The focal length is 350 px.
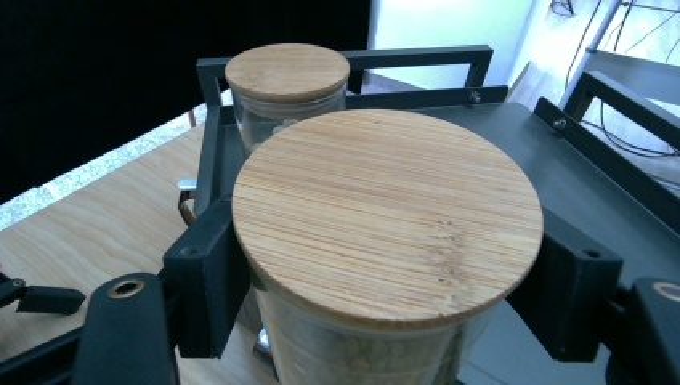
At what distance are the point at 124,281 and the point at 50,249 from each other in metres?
0.363

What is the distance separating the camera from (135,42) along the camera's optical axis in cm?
105.0

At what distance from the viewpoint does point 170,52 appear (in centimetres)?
115.0

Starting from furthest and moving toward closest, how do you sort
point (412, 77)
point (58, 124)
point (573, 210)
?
point (412, 77)
point (58, 124)
point (573, 210)

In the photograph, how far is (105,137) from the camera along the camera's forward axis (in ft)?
3.538

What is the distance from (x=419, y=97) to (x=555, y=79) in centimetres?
234.4

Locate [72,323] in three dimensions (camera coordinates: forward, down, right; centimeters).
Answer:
(28.1, 10.5, -21.6)

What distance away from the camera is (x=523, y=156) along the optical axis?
0.884 ft

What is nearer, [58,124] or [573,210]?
[573,210]

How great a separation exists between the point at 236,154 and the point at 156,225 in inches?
6.40

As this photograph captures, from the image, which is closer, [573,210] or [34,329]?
[573,210]

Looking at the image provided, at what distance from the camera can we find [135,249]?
1.109 ft

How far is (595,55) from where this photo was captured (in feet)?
4.847

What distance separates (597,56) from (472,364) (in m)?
1.810

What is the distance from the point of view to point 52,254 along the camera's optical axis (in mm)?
331

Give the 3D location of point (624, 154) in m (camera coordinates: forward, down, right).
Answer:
(1.599, -0.179, 1.315)

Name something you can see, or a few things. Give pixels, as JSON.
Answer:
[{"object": "jar", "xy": [385, 241]}]

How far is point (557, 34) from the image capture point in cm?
276.1
